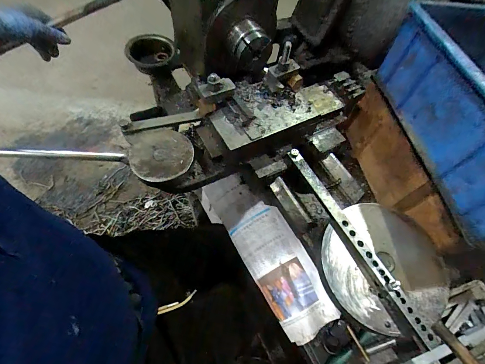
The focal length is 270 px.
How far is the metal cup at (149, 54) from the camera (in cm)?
74.2
